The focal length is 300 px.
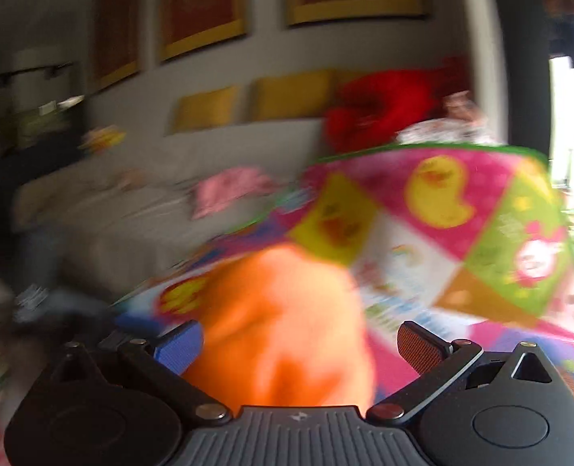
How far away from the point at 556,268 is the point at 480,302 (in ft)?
0.549

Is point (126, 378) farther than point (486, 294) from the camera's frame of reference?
No

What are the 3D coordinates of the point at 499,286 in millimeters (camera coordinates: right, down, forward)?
(363, 86, 409)

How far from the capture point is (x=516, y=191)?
0.379 m

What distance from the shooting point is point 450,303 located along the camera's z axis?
445mm

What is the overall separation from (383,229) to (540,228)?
0.966ft

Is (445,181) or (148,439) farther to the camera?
(445,181)

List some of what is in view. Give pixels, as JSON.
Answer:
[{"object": "orange garment", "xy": [278, 321]}]

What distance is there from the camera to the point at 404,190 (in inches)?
19.65

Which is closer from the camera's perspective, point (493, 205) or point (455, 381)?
point (455, 381)

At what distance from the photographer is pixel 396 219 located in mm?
510

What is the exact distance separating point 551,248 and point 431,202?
0.795ft

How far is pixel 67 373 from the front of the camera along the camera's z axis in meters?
0.066

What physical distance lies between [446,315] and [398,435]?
29.2cm

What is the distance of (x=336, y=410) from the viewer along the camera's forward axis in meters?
0.055

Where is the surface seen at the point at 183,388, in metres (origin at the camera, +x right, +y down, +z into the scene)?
(-0.026, 0.038, 0.064)

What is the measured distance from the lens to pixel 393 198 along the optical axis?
0.514m

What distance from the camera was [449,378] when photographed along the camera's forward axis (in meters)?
0.062
